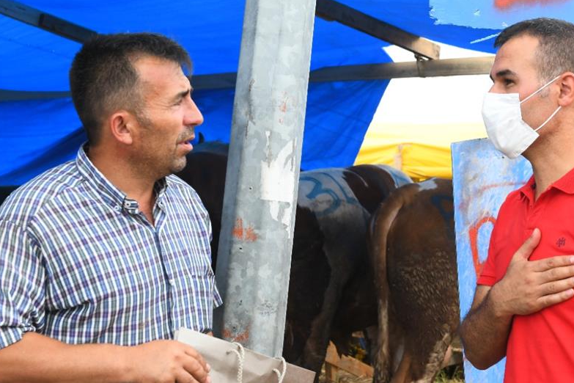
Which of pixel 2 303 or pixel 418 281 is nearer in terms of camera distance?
pixel 2 303

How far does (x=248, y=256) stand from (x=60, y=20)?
6.77 metres

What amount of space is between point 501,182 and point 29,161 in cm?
805

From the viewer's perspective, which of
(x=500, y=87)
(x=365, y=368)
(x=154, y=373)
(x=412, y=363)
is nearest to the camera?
(x=154, y=373)

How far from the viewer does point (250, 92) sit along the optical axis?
1.89m

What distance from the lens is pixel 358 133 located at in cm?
828

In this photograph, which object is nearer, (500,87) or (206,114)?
(500,87)

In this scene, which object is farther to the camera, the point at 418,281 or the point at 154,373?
the point at 418,281

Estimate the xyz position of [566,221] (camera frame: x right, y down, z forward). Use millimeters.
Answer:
(636, 68, 1783)

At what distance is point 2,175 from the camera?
10609mm

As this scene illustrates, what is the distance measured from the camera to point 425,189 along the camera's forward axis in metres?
5.03

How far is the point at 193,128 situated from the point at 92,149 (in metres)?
0.24

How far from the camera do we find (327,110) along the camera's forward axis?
843 centimetres

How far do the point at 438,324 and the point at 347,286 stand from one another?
0.85 meters

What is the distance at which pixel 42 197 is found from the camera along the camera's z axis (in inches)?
70.5

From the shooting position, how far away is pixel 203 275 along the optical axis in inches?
77.6

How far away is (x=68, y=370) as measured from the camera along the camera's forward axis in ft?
5.50

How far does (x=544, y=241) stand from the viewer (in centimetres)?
182

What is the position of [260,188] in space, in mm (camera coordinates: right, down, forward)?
(-60, -6, 1871)

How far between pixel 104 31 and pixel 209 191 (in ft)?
12.5

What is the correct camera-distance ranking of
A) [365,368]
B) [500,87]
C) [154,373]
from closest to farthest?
[154,373] < [500,87] < [365,368]

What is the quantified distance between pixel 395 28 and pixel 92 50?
5.58 metres

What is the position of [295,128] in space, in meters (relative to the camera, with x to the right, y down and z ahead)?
(0.02, -0.15, 1.92)
